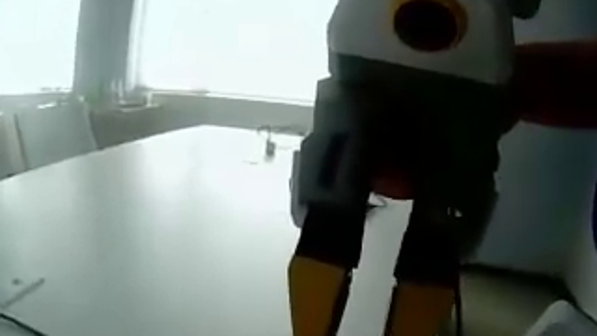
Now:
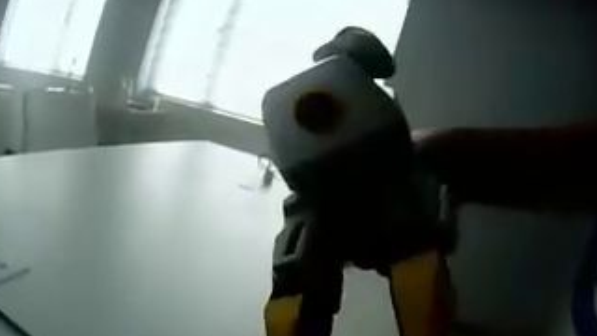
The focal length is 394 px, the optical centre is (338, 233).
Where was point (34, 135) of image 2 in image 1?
[32, 153]
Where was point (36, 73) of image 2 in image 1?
[24, 95]
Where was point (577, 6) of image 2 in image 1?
out of view
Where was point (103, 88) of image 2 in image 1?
[93, 95]
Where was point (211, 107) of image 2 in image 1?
[204, 91]
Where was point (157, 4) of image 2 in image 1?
[131, 2]
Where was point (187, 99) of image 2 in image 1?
[179, 89]
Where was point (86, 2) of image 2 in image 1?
[60, 16]
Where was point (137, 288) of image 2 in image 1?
[152, 276]
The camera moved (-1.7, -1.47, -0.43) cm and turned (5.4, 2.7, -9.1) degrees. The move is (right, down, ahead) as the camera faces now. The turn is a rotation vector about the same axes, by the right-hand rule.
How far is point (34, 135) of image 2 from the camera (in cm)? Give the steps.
Same point in image 1: (32, 153)
Lens distortion: too large to triangulate
Estimated depth ~ 129.8 cm
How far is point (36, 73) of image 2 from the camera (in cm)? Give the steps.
Same point in image 1: (24, 95)
Lens distortion: too large to triangulate
Estimated depth ~ 274.5 cm
